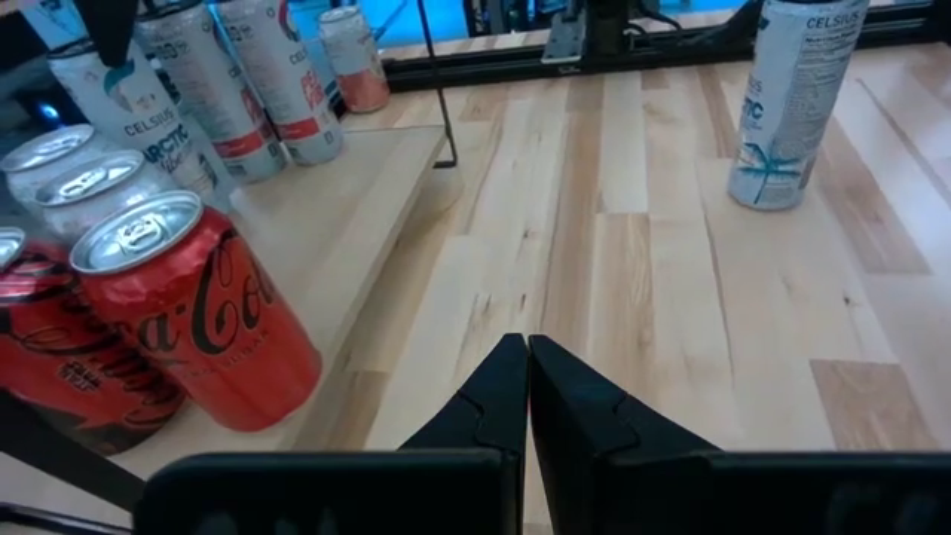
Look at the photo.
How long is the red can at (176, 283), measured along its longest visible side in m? Maybe 0.12 m.
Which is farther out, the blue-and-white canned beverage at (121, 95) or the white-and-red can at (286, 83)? The white-and-red can is deeper.
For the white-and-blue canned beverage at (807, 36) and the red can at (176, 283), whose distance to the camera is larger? The white-and-blue canned beverage.
